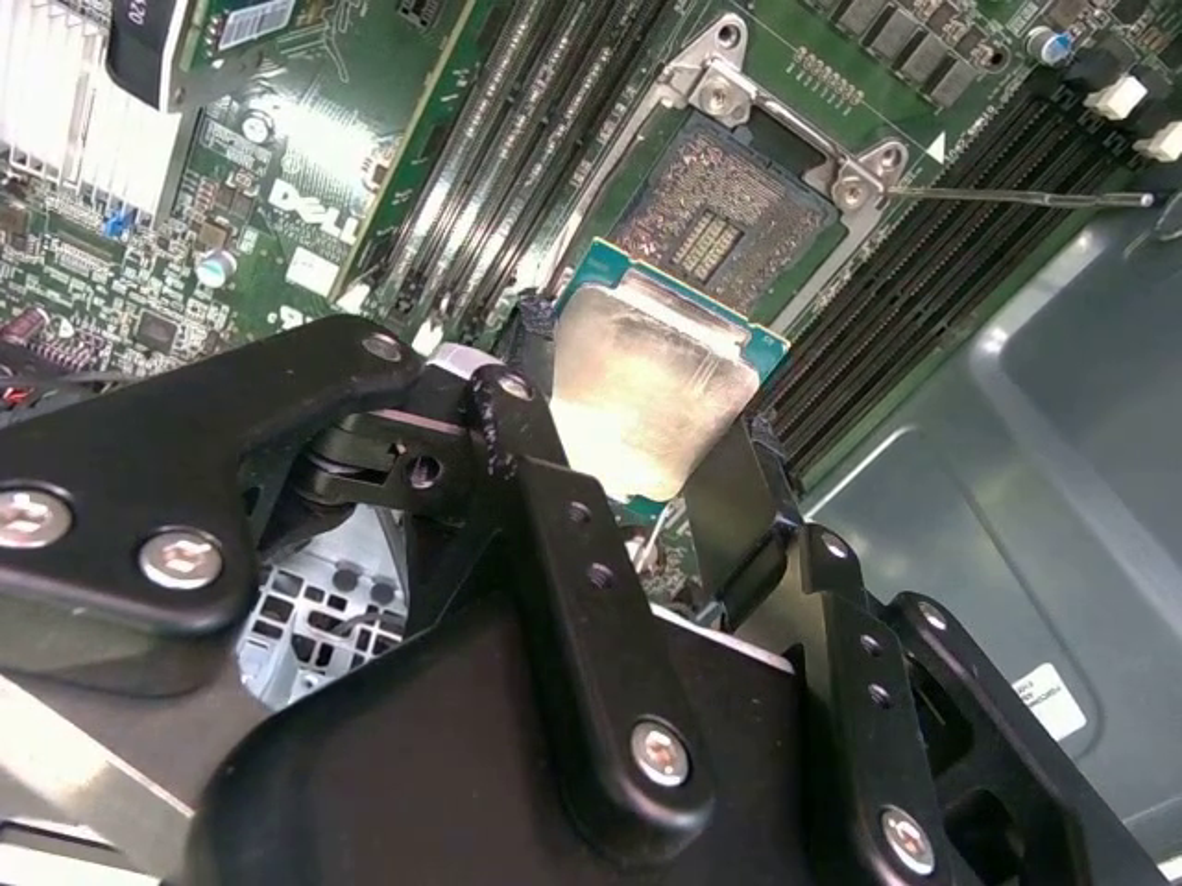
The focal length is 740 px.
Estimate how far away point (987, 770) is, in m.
0.093
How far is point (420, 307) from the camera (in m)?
0.215
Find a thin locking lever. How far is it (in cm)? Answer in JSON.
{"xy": [1018, 196], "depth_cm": 19.8}
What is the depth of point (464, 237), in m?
0.209
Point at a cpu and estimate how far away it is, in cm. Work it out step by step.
Position in the image: (652, 408)
Edge pixels: (555, 334), (722, 432)
Apparent span = sqrt((722 - 555)^2 + (432 - 334)^2) = 194 px
Physical span ≈ 4.0 cm
Distance = focal length * physical span / apparent span = 740 * 4.0 / 194 = 15.3 cm
